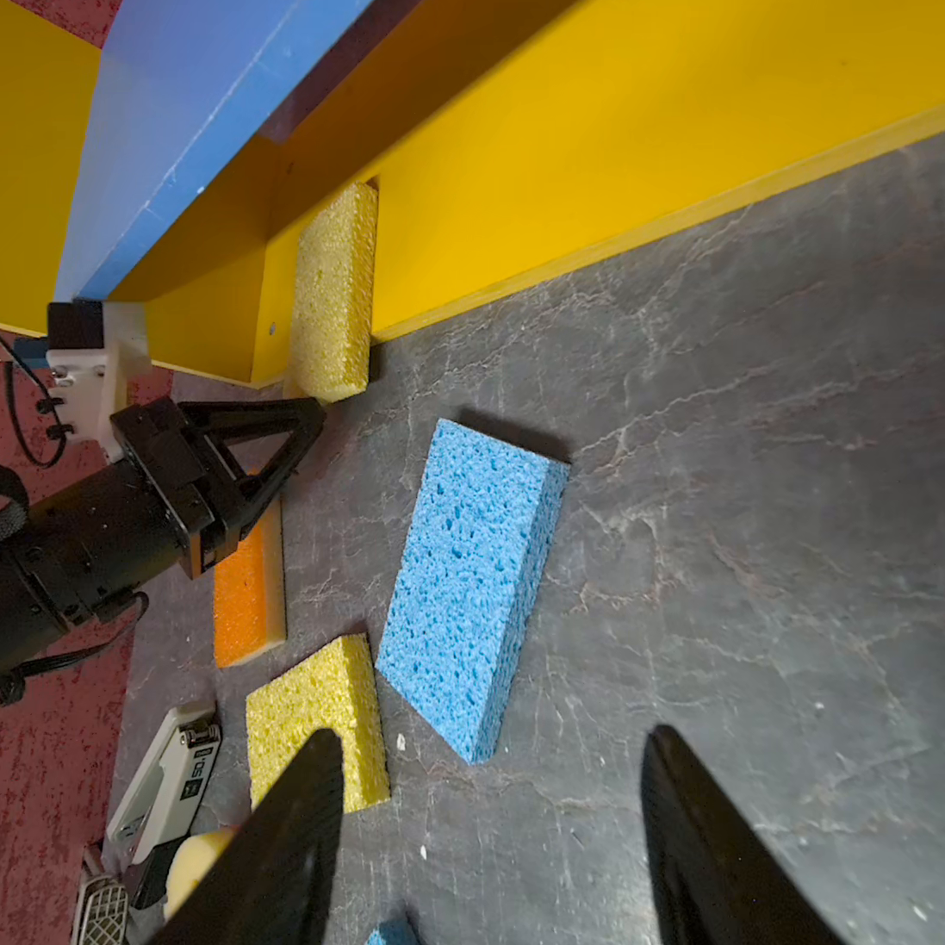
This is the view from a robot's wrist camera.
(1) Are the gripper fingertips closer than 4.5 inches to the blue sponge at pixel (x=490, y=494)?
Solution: no
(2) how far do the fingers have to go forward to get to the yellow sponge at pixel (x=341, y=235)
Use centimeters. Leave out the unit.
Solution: 30.5
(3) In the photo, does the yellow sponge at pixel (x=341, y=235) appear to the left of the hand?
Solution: yes
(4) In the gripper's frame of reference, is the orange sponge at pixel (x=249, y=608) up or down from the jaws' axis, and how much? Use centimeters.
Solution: down by 17.9
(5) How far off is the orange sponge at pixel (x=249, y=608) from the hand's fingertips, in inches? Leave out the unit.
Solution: 13.0
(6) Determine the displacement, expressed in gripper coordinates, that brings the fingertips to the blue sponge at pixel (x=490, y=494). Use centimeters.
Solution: right by 0.2, then down by 4.4, then forward by 14.9
